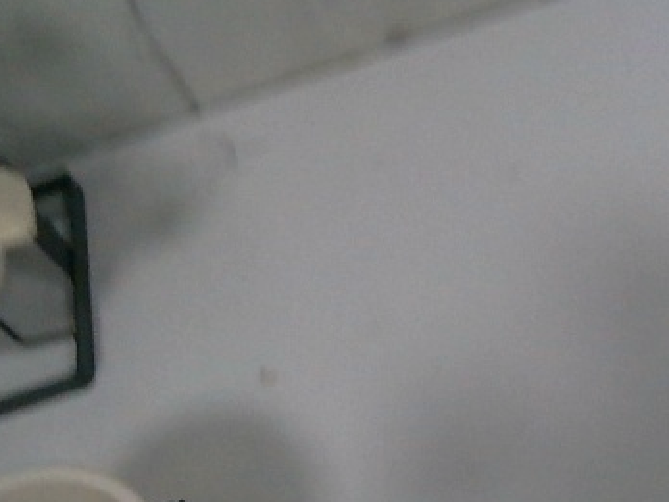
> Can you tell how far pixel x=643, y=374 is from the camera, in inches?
It's 11.5 inches away.
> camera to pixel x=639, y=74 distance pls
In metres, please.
I'd estimate 0.392 metres.
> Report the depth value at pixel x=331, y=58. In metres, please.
Close to 0.420 metres.
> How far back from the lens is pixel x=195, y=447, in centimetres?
Approximately 32.3 centimetres.
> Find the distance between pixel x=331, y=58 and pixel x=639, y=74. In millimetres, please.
Straight line: 160 millimetres.
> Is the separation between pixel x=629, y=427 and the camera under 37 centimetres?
Yes.
